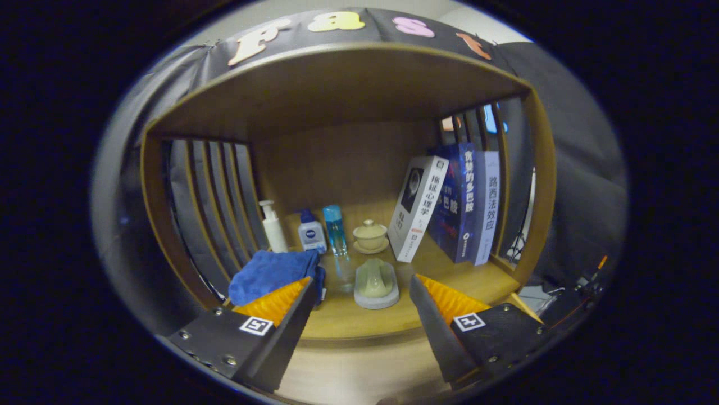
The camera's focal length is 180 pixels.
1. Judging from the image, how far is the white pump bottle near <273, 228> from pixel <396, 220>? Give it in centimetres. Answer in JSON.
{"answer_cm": 31.1}
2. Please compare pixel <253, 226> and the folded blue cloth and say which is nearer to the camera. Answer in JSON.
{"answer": "folded blue cloth"}
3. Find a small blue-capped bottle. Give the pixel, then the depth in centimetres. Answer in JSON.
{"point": [311, 233], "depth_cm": 43.9}
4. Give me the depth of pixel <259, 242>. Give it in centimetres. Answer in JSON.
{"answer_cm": 41.7}
